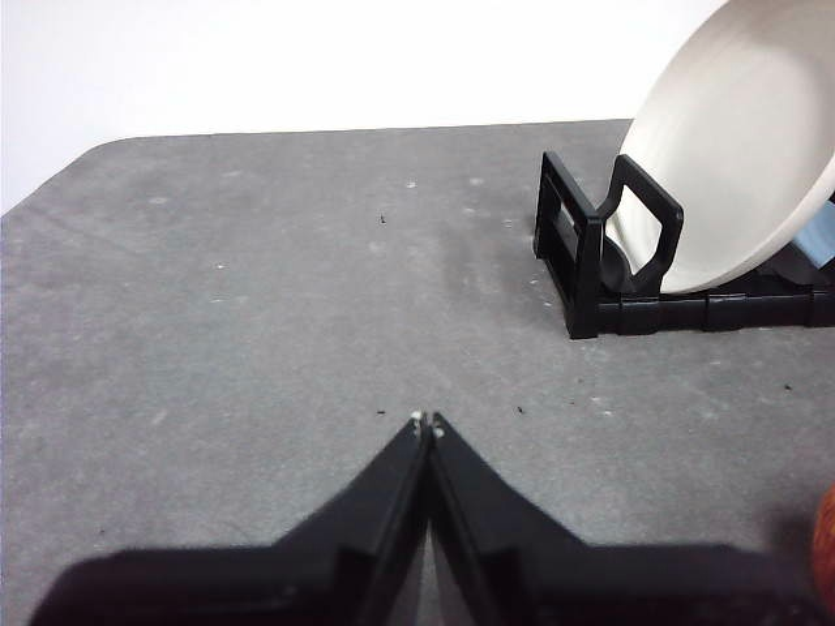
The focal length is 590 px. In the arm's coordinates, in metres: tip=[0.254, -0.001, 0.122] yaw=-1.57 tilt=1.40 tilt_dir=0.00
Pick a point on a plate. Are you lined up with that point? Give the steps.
Plate: at (739, 168)
Going straight down, the gripper lands: below the picture
Error right in the picture ≈ 0.192 m
Error up in the picture ≈ 0.260 m
Picture right, in the arm's axes = (cos(yaw), sin(yaw)) = (cos(-1.57), sin(-1.57)) = (0.001, -1.000)
Picture up, in the arm's axes = (-sin(yaw), cos(yaw)) = (1.000, 0.001)
Move = error right × picture right + error up × picture up = 0.192 × (0.001, -1.000) + 0.260 × (1.000, 0.001) = (0.260, -0.192) m
Goal = tip + move = (0.254, -0.001) + (0.260, -0.192) = (0.514, -0.193) m
Distance to move = √(0.260² + (-0.192)²) = 0.323 m
Lined up (within 0.02 m)? 0.323 ≥ 0.02, so no
